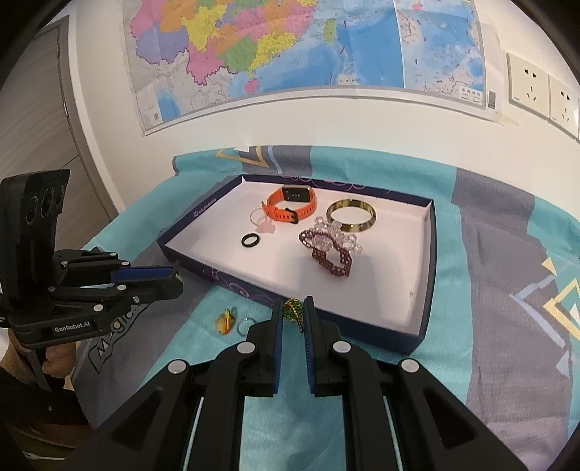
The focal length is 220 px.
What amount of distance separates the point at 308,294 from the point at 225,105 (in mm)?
439

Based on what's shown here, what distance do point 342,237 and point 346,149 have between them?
0.21 meters

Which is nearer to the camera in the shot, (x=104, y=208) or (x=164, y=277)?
(x=164, y=277)

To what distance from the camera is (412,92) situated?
0.23 meters

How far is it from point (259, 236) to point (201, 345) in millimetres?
142

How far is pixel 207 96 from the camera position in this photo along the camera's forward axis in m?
0.40

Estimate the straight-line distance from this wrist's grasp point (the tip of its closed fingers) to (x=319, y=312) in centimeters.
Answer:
3.1

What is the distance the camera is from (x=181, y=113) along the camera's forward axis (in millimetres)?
461

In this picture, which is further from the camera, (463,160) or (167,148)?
(167,148)

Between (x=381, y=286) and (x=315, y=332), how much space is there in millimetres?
123

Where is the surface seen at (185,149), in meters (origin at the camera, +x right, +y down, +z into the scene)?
(-0.304, -0.292, 0.543)

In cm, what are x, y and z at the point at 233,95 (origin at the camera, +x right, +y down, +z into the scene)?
(-12.0, -32.5, 37.2)

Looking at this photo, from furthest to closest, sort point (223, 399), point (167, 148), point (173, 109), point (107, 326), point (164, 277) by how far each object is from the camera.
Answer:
point (167, 148) > point (173, 109) > point (164, 277) > point (107, 326) > point (223, 399)

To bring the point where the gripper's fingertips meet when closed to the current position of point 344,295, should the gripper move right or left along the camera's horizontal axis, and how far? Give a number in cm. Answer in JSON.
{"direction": "right", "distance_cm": 4.7}

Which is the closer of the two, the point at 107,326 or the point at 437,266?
the point at 107,326

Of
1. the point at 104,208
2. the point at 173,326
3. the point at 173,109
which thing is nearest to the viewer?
the point at 173,326

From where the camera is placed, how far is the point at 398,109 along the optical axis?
0.26 metres

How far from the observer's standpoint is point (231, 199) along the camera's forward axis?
34.6cm

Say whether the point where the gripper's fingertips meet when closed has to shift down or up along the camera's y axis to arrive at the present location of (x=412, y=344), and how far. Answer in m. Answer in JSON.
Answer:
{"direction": "down", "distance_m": 0.027}

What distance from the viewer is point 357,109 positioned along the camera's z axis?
297 millimetres

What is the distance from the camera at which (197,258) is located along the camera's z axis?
0.846 ft

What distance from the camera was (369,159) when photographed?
12.97 inches

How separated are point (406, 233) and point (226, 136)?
1.434 feet

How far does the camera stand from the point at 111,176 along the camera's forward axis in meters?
0.98

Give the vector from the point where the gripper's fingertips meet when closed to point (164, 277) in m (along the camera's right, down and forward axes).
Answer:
(-0.098, -0.016, 0.020)

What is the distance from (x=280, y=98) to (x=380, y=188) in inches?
10.04

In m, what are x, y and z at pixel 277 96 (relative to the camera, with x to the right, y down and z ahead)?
(-0.024, -0.285, 0.339)
